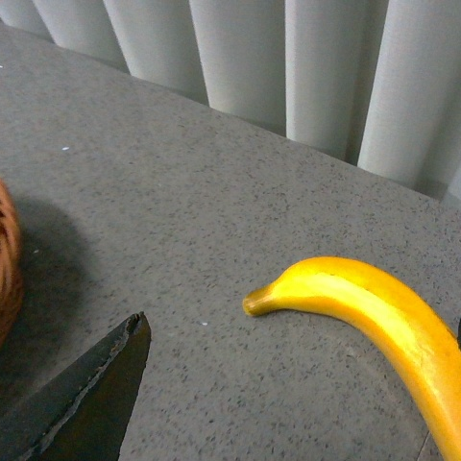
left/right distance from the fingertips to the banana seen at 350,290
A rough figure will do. 5 centimetres to the right
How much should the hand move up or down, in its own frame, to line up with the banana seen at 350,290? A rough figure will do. 8 centimetres down
